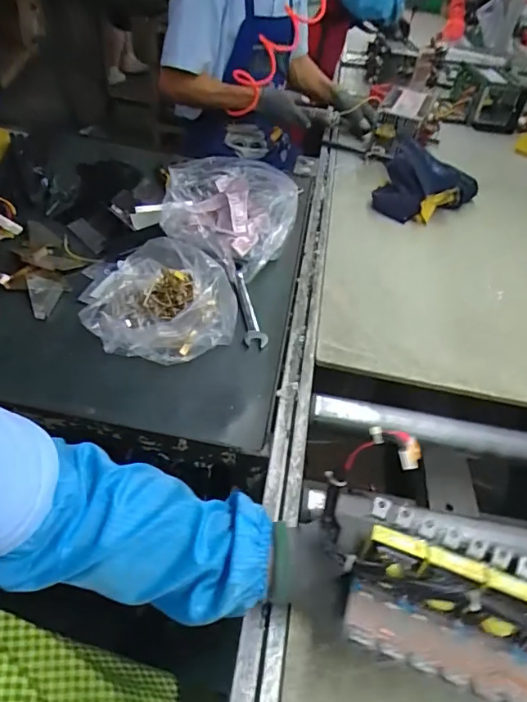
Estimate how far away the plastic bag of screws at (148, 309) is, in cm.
68.9
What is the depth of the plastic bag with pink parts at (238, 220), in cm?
84.4
